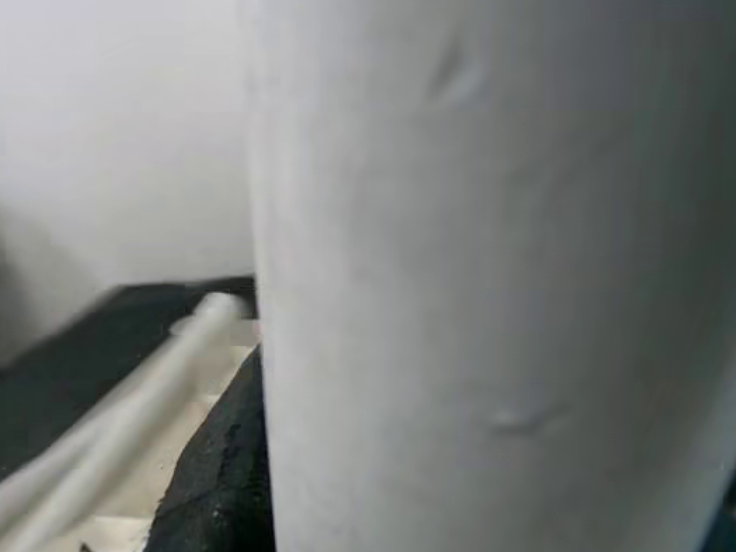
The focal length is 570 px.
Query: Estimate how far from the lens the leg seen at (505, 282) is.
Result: 4.9cm.
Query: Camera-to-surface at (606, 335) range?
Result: 5.1cm.
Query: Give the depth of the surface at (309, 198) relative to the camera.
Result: 5.4cm.
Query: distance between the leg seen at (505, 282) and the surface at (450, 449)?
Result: 1.8cm.
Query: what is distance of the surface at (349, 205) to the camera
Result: 5.1cm.
